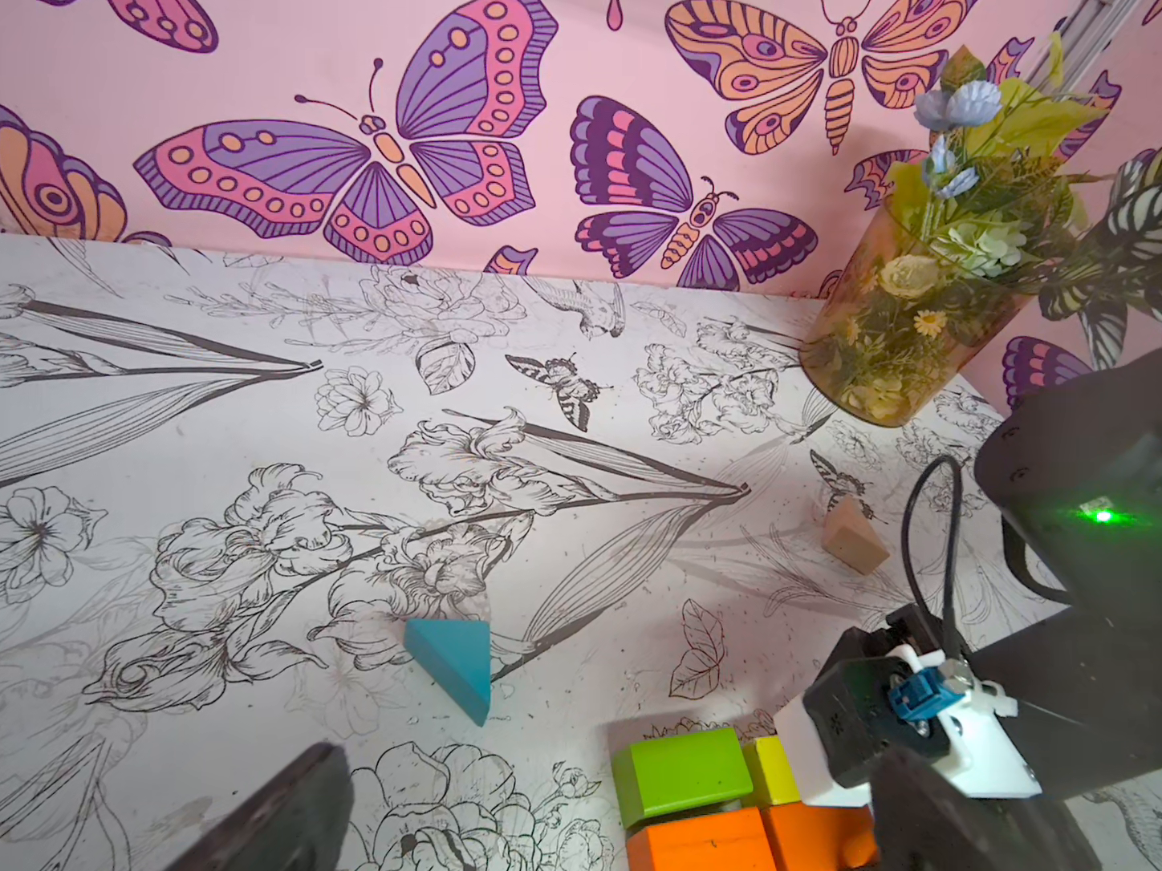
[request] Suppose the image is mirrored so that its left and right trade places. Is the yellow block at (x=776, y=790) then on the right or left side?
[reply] left
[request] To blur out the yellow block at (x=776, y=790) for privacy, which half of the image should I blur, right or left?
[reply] right
